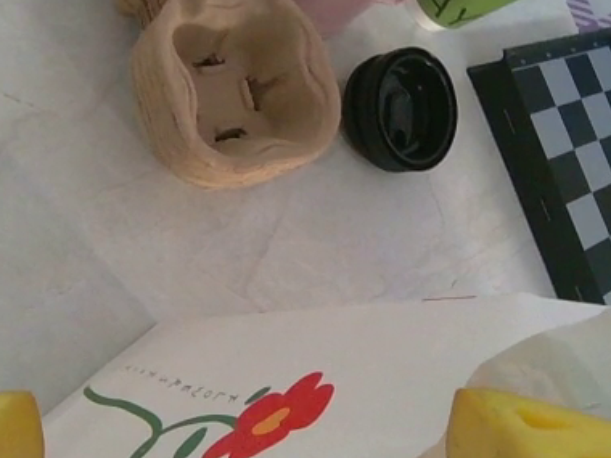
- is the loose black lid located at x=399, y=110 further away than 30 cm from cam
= Yes.
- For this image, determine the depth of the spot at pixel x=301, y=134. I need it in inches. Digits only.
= 14.4
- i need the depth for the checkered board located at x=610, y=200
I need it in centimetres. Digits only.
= 57.8
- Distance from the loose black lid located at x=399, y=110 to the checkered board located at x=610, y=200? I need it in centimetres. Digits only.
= 22.8
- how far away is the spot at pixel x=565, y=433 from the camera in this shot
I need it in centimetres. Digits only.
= 8.0
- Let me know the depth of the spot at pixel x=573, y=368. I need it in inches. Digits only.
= 6.2
